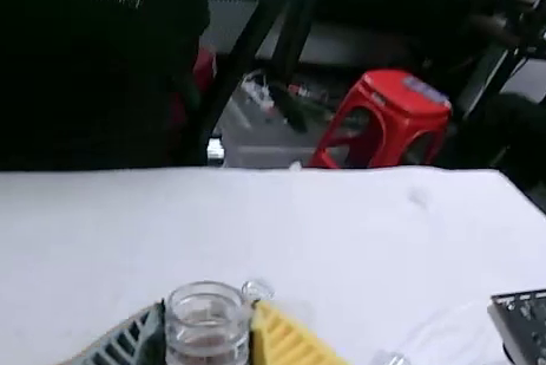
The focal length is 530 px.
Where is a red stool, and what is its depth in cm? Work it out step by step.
Pixel: (407, 113)
Edge pixels: (333, 119), (448, 116)
Apparent size = √((448 - 333)² + (119 - 116)²) = 115 px
Physical size ≈ 31.7 cm
Distance from the camera = focal length · physical size / apparent size = 530 · 31.7 / 115 = 146.1 cm
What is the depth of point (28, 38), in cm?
52.1
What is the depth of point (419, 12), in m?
2.041
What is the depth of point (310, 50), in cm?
208.4
